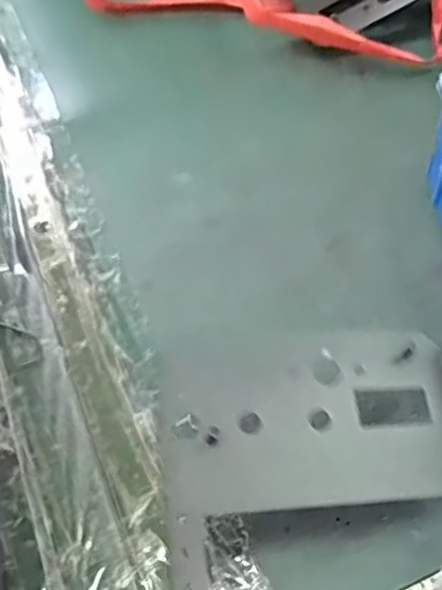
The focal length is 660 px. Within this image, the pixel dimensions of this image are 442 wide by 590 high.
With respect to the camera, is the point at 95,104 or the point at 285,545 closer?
the point at 285,545

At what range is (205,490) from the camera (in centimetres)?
28.2

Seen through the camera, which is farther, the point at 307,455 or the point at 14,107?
the point at 14,107

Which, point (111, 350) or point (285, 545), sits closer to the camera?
point (285, 545)

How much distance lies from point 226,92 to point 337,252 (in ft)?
0.550

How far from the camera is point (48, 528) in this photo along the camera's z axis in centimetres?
33.6

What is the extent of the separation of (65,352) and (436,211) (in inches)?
10.23

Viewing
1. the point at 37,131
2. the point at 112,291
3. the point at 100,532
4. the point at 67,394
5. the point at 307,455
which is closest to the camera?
the point at 307,455

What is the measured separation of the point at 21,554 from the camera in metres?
0.330

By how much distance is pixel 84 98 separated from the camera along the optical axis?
1.706ft

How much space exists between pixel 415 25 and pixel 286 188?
249 millimetres

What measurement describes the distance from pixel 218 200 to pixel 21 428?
0.646 ft

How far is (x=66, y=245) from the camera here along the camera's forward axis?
44.2 centimetres

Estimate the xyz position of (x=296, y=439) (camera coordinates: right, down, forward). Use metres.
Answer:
(0.035, 0.067, 0.302)

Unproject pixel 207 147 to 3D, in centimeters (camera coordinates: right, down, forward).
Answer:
(-0.9, -10.5, 49.0)

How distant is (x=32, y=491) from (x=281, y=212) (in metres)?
0.235

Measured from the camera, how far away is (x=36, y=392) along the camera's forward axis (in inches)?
15.06

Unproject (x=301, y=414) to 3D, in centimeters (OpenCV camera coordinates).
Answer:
(3.8, 5.6, 30.6)

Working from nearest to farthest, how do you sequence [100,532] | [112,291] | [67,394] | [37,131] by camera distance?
[100,532] → [67,394] → [112,291] → [37,131]

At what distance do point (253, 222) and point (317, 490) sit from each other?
0.682ft

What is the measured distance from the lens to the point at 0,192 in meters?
0.470

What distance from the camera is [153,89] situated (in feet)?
1.724

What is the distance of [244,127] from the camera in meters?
0.498
